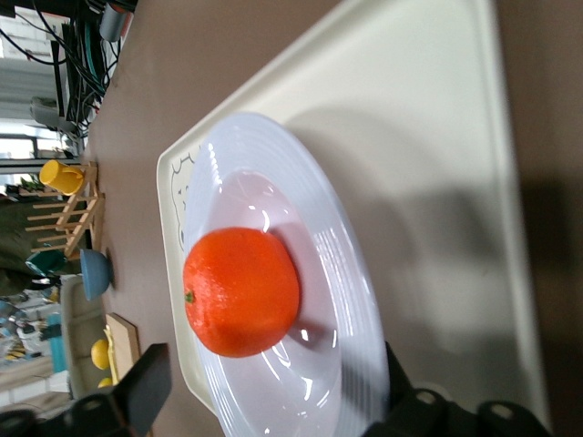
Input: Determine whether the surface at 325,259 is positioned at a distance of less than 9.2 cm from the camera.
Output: no
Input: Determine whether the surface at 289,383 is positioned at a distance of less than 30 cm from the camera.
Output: yes
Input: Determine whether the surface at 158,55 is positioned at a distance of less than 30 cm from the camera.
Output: no
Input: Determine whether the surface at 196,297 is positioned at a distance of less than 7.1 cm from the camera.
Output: no
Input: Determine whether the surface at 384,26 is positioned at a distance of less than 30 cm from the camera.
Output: yes
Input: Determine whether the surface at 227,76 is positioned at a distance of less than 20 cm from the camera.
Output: no
